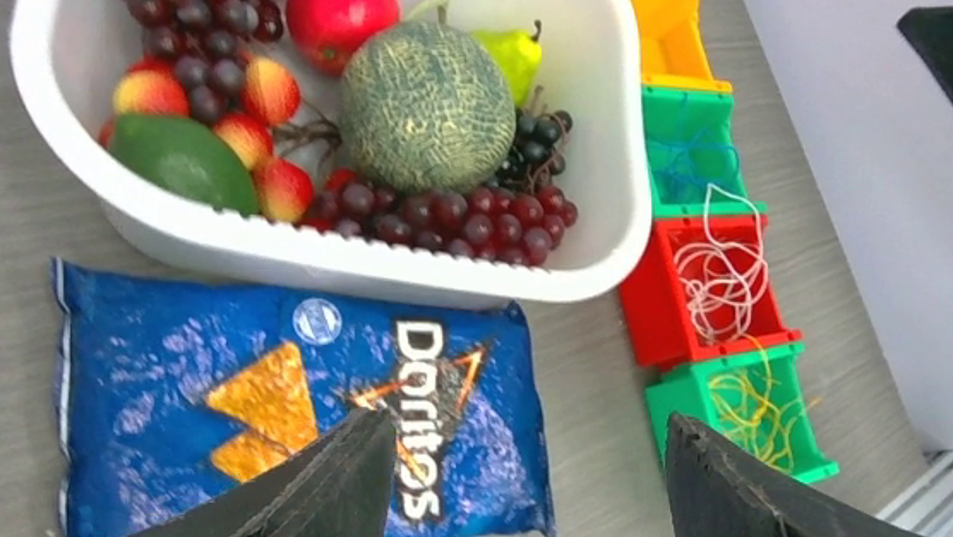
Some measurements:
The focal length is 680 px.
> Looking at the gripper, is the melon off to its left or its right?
left
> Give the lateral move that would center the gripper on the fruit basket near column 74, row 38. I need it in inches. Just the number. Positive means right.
-8.8
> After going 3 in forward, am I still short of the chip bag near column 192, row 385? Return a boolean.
true
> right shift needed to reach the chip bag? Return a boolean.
false
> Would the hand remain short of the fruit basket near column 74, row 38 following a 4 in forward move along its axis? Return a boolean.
true
